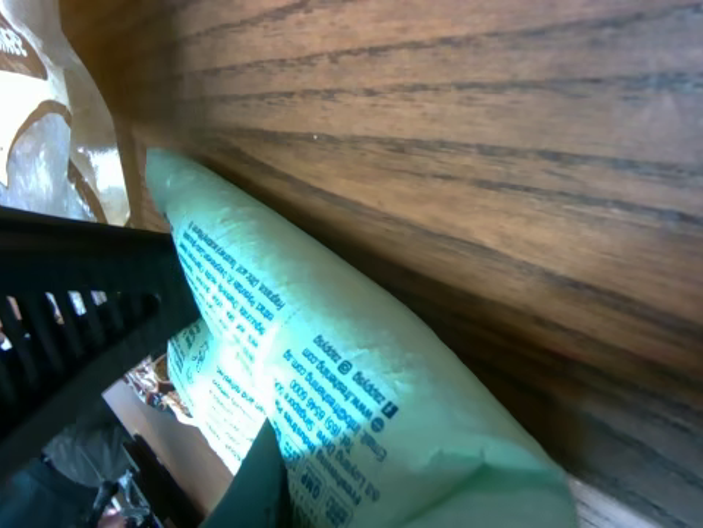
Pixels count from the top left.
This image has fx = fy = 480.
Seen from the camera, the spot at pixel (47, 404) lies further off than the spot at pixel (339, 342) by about 2.6 cm.
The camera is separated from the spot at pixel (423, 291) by 8.6 cm.
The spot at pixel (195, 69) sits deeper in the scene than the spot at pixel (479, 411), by 4.8 cm.
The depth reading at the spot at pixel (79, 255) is 10.0 cm.
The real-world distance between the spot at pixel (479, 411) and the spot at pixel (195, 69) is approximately 9.9 cm.
